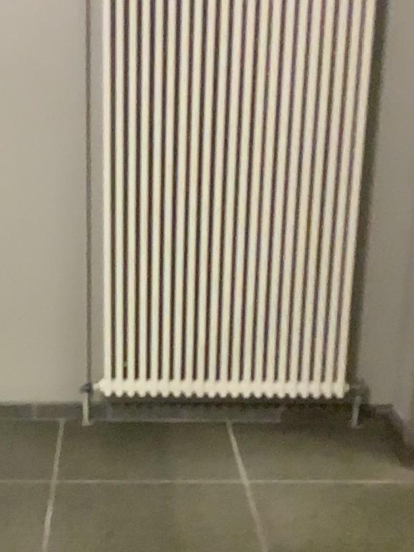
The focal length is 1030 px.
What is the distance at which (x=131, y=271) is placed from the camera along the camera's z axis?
394cm

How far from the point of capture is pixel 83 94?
391 cm

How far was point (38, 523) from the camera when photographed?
10.6ft

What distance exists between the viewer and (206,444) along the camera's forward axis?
12.8ft

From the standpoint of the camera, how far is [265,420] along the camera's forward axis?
163 inches

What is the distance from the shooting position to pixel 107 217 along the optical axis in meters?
3.89

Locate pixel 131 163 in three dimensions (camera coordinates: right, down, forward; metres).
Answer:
(-0.28, -0.41, 3.87)

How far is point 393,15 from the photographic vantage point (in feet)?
12.4

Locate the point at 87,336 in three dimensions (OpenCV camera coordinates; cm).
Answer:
(-47, 24, 410)

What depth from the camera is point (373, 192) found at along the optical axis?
3934 mm

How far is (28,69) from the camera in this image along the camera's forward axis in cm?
388

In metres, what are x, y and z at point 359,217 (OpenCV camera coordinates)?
(0.56, -0.21, 3.97)
